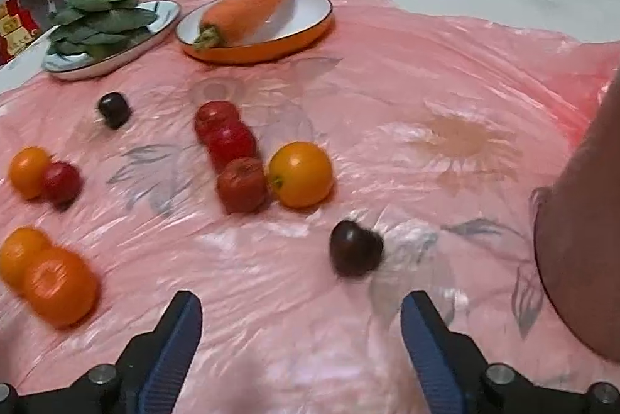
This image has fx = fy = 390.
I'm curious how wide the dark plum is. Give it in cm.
I'd put it at 3 centimeters.
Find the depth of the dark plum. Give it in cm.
Somewhere near 18 centimeters.
